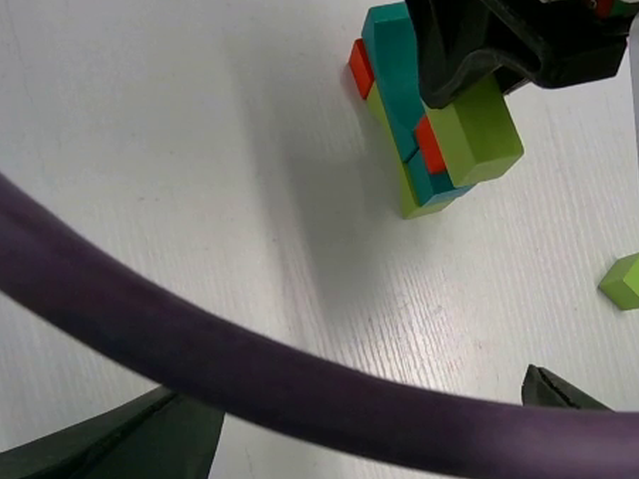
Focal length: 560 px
Question: After swapping the positions of the lime green block @ <479, 143> and the red block @ <360, 65> in an editor, which side of the red block @ <360, 65> is the lime green block @ <479, 143> on, left or right?
A) right
B) left
Answer: B

Question: Trimming one side off the image so that the long teal block @ <435, 189> is cut out, which side goes, the right or left?
A) left
B) right
Answer: B

Question: To centre the long teal block @ <435, 189>, which direction would be productive to pan, right or left?
A) left
B) right
Answer: B

Question: Which way should the lime green block @ <479, 143> slide to reach the nearer side edge of the photo, right or left?
A) right
B) left
Answer: A

